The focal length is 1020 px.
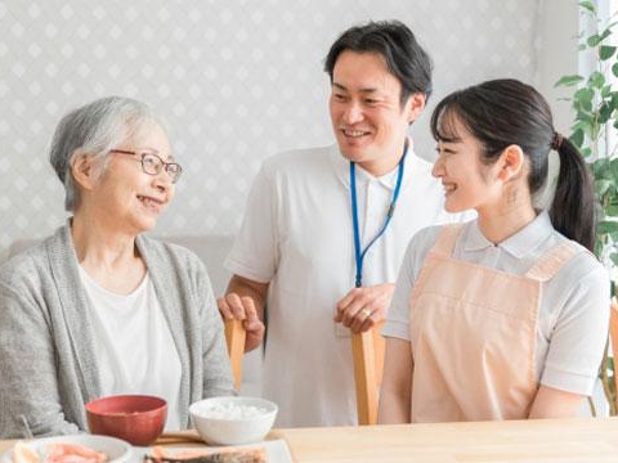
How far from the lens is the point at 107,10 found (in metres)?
3.91

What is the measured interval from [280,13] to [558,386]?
2613 mm

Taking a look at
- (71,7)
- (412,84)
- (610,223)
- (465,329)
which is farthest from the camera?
(71,7)

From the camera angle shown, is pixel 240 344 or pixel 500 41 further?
pixel 500 41

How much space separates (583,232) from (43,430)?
3.38 ft

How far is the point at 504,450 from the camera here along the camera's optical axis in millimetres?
1501

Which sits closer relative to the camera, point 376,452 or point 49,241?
point 376,452

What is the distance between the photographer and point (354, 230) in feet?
7.77

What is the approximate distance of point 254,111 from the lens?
159 inches

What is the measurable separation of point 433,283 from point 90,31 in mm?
2429

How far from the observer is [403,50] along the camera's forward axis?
2301 mm

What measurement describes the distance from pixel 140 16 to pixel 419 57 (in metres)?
1.89

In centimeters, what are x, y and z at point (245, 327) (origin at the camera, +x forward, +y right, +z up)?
(214, -13, -20)

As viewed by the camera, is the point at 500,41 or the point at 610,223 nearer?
the point at 610,223

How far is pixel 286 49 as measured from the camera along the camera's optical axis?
404 centimetres

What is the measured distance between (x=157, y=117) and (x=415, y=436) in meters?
0.80

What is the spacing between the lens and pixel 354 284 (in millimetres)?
2365

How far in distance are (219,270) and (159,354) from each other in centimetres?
183

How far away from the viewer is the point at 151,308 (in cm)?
193

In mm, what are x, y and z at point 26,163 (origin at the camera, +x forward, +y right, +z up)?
(3915, -1073, 257)

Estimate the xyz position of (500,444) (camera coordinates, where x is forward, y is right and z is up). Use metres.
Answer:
(1.53, 0.29, -0.32)

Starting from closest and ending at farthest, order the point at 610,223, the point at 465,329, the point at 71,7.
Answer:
the point at 465,329
the point at 610,223
the point at 71,7

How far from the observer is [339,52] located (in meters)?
2.34
